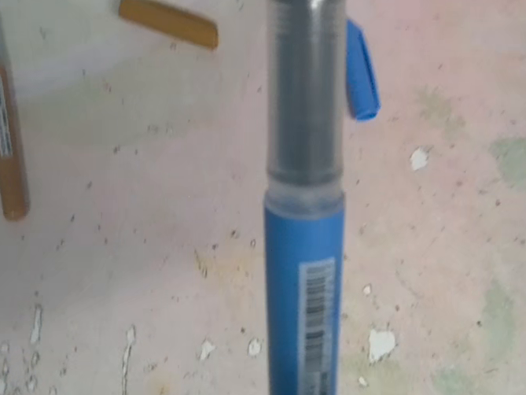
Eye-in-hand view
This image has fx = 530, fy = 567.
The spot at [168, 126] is 0mm above the table.
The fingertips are 174mm off the table.
